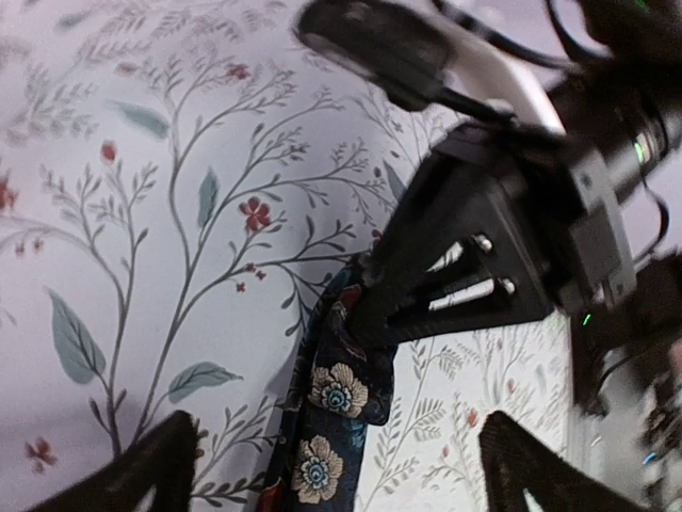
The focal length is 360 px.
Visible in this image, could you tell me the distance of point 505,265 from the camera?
115 millimetres

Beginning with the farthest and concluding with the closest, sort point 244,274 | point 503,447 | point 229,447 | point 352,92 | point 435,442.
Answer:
point 352,92 → point 435,442 → point 244,274 → point 229,447 → point 503,447

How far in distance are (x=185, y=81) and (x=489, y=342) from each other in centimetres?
24.1

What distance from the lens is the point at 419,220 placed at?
0.14 m

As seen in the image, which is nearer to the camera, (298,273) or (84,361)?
(84,361)

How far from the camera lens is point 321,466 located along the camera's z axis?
0.373ft

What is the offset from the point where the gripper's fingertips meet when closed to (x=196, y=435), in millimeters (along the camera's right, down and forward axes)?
(-43, 4, 1)

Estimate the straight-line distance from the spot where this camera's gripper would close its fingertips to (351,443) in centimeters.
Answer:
3.9

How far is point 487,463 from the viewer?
0.282ft

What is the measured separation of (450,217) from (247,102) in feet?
0.41

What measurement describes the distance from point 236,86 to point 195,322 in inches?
4.94

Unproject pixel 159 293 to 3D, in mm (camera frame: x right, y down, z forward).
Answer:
(-62, 15, 116)

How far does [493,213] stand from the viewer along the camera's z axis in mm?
106

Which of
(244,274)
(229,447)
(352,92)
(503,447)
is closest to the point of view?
(503,447)

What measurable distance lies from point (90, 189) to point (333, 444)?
5.11 inches

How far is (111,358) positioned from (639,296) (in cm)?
42.6

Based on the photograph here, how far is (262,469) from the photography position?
0.369 ft

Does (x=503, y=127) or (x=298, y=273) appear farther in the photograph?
(x=298, y=273)

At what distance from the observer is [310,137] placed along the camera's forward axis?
7.66 inches

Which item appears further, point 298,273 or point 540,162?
point 298,273

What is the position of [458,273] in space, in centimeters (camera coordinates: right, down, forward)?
(5.4, 1.0, 15.7)

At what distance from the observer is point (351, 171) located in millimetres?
205

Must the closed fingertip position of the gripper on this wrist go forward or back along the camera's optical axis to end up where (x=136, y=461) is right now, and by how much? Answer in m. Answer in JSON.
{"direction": "back", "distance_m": 0.030}

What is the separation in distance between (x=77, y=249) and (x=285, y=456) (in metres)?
0.10

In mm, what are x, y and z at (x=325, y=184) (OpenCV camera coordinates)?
(-6, -35, 188)

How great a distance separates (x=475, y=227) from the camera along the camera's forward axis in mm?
112

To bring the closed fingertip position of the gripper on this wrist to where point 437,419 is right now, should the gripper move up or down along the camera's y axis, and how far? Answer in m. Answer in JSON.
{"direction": "down", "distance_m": 0.037}
